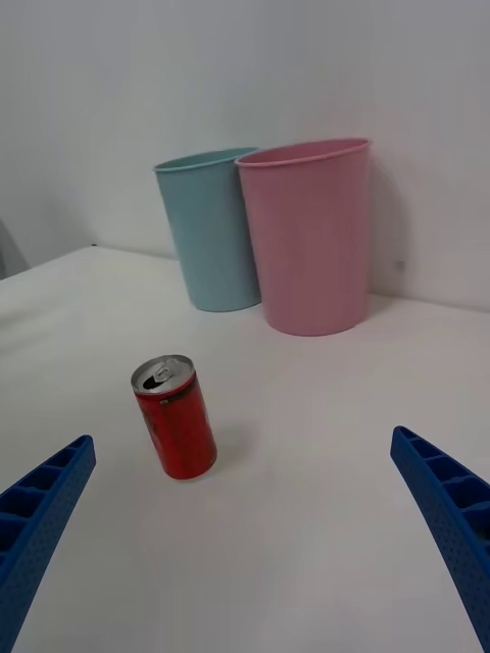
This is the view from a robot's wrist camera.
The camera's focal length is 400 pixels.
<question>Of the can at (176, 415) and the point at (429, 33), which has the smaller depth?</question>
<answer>the can at (176, 415)</answer>
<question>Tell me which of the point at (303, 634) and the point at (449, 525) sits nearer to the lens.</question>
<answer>the point at (449, 525)</answer>
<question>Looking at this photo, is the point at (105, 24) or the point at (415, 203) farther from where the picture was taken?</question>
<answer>the point at (105, 24)</answer>
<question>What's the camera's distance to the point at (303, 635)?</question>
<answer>roughly 23.8 cm</answer>
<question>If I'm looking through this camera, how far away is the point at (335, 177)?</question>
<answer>roughly 42.8 cm</answer>
